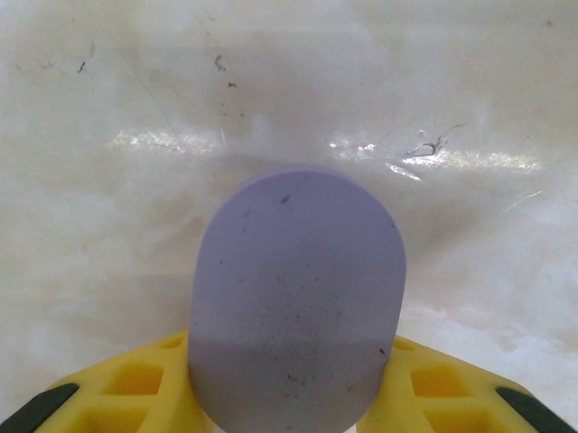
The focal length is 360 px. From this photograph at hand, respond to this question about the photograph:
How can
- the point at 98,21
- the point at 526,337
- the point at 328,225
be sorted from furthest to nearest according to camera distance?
1. the point at 526,337
2. the point at 98,21
3. the point at 328,225

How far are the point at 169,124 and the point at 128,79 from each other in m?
0.014

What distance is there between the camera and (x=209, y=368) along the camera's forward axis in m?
0.068

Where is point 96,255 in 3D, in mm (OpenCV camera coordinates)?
(-52, 10, 98)

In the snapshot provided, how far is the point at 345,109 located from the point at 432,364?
63 millimetres

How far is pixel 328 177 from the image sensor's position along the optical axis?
64mm

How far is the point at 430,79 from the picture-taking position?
0.090 m

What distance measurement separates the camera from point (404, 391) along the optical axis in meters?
0.060

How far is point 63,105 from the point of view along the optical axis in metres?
0.089

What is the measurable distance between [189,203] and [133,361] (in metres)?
0.041

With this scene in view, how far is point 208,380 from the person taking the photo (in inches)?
2.69

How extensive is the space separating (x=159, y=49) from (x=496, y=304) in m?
0.117

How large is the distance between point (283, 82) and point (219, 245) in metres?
0.048

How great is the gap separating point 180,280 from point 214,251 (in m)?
0.040

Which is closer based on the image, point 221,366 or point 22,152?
point 221,366

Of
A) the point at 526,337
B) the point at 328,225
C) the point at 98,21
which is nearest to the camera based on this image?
the point at 328,225

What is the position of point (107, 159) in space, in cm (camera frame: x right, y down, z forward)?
(-4.6, -1.6, 9.2)

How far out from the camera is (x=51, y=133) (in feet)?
0.297

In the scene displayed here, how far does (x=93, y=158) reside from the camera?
0.092 m

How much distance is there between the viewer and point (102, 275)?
0.325ft

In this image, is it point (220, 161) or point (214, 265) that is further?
point (220, 161)

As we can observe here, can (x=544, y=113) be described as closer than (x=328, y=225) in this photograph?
No

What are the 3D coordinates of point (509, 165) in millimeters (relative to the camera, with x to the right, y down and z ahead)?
(62, -15, 96)
